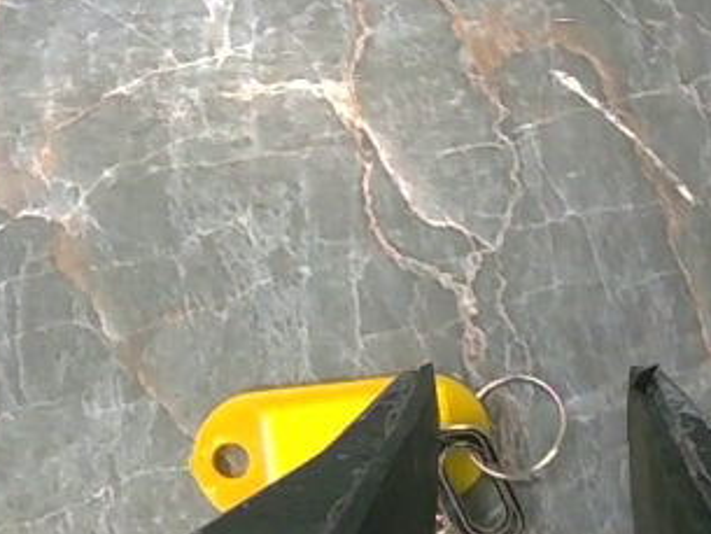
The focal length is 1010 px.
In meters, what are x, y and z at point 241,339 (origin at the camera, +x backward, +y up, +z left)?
(-0.178, -0.012, 0.018)

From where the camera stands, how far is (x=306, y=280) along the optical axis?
0.580ft

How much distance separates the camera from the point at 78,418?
18.0cm

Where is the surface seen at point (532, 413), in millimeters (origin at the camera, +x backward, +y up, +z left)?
(-169, -25, -30)

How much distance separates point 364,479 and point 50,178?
0.11m

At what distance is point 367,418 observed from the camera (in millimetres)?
123

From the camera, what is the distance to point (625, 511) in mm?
165

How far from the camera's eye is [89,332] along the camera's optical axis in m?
0.18

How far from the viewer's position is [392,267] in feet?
0.57

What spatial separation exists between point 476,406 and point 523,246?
0.03 metres

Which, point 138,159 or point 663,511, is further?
point 138,159

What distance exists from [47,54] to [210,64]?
0.03 metres

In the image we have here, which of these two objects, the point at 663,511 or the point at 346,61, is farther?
the point at 346,61

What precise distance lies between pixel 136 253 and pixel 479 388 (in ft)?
0.21

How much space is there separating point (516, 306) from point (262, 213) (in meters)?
0.05

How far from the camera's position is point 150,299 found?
0.18 m

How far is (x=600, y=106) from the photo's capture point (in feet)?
0.56

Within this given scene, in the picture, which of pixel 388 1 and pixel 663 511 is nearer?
pixel 663 511

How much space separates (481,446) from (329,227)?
0.05 metres

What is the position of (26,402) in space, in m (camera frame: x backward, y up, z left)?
(-0.182, -0.023, 0.054)

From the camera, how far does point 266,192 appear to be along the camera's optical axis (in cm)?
17.9
